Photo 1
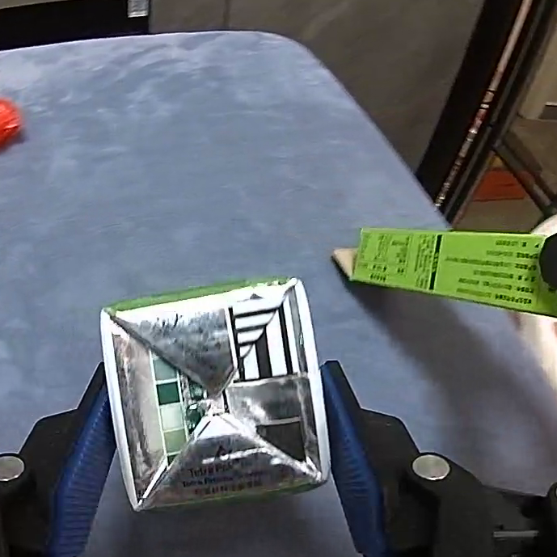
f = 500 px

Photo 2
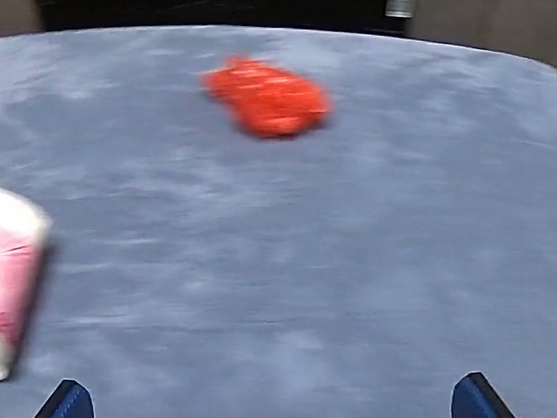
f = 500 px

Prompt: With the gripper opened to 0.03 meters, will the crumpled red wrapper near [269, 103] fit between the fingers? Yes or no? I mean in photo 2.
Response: no

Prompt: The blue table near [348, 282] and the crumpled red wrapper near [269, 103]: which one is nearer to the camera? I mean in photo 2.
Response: the blue table

